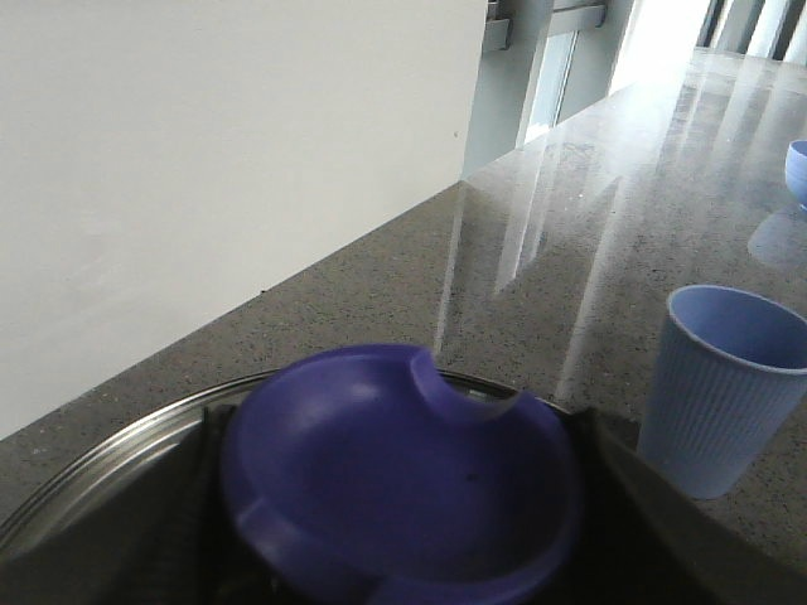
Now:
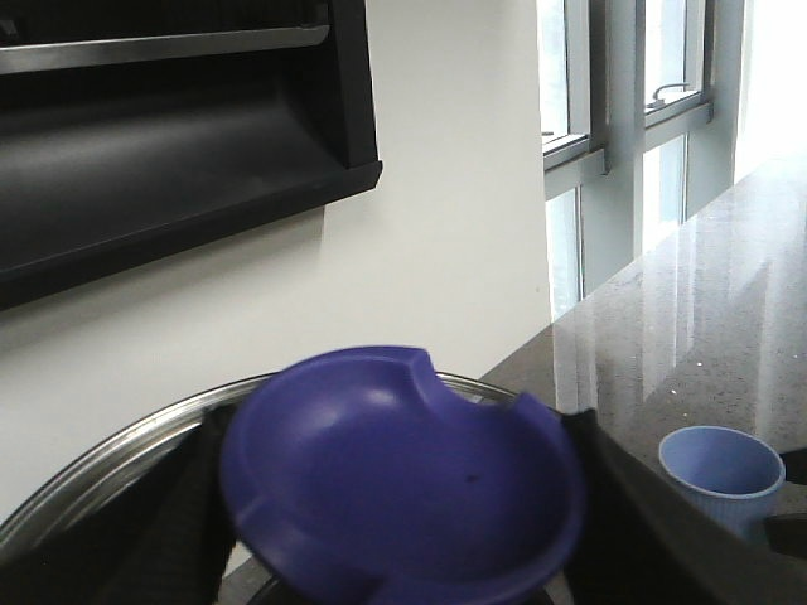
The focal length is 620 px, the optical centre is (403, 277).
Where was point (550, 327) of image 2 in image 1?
[459, 183]
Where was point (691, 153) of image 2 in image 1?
[575, 54]
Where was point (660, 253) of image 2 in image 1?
[568, 131]
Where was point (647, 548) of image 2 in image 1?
on the gripper
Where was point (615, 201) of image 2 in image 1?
[508, 83]
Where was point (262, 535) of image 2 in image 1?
on the gripper
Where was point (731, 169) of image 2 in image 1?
[609, 81]
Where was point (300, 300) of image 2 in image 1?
[162, 29]
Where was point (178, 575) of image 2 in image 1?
on the gripper
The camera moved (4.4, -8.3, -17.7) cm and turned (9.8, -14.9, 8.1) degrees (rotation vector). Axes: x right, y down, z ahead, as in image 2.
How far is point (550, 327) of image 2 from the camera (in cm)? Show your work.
Same point in image 1: (459, 183)
Lens distortion: small
With the camera's turn undone = (459, 183) rotated by (-9.8, 14.9, -8.1) degrees = (620, 269)
Shift in x = 620 − 550 = 70 px
Pixels from centre = 620 − 403 = 217 px
Depth = (focal length × move right − pixels from centre × move ahead) ÷ shift = (620 × 4.4 − 217 × (-17.7)) ÷ 70 = (2728 − (-3840.9)) ÷ 70 = 6568.9 ÷ 70 = 93.8 cm
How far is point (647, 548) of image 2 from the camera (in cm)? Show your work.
Same point in image 1: it moves with the camera, so can't triangulate
Depth by eye ≈ 7.7 cm
